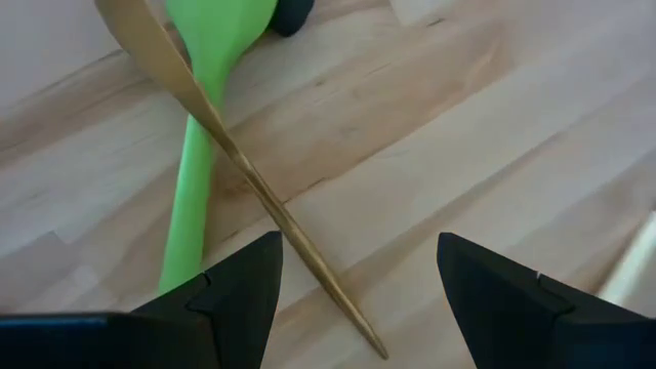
Query: Estimate how far from the lens the green spoon at pixel (200, 154) is. Round it. Use a full sentence.
Result: The green spoon at pixel (200, 154) is at a depth of 13 centimetres.
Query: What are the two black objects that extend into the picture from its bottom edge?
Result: The gripper's jaws
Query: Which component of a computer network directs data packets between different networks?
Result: A router
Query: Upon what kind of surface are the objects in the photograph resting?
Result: A light wooden surface
Query: Say how far the slim gold spoon at pixel (257, 185) is from the spot at pixel (406, 31). Round it. Use a full sentence.
Result: The slim gold spoon at pixel (257, 185) and the spot at pixel (406, 31) sit about 9 centimetres from each other.
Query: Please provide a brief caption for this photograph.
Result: Gold and green utensils before a gripper
Query: I need the actual distance from the spot at pixel (241, 315) to the green spoon at pixel (200, 154), not the on-screen one. Round it. Use a full sentence.
Result: The segment joining the spot at pixel (241, 315) and the green spoon at pixel (200, 154) has a length of 7 centimetres.
